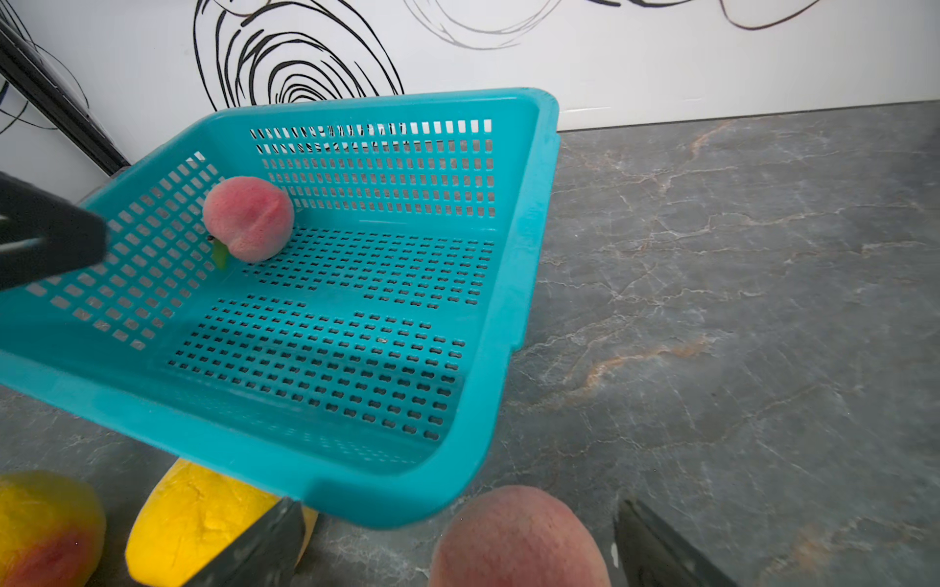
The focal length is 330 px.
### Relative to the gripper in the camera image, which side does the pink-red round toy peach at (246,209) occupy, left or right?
left

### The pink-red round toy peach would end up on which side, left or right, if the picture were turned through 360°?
left

